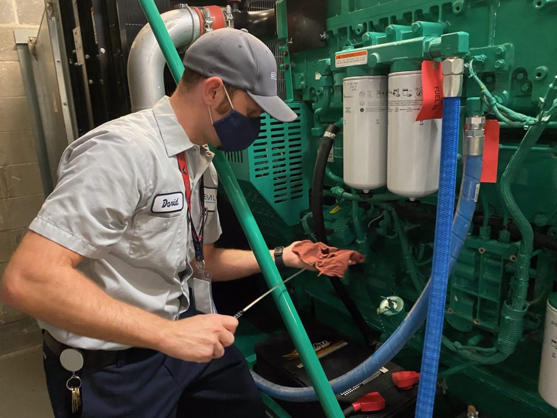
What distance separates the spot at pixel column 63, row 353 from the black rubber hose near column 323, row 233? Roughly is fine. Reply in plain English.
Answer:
Close to 2 ft.
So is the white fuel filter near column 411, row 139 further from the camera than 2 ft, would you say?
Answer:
Yep.
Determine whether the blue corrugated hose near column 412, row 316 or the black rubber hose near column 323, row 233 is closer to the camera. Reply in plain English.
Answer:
I'd say the blue corrugated hose.
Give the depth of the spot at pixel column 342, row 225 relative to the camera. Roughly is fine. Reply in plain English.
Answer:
5 ft, roughly.
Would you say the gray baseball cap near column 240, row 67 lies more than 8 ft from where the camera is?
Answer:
Nope.
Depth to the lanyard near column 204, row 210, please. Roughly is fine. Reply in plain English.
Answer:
Close to 4 ft.
